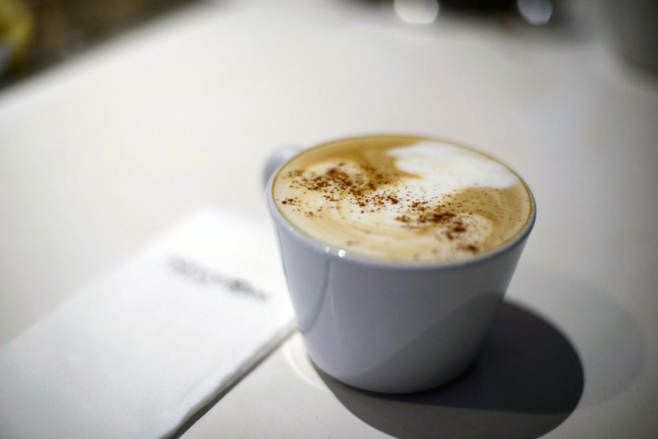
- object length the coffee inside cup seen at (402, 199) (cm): 9.2
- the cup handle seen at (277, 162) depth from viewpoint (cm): 31.1
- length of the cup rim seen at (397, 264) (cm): 8.3
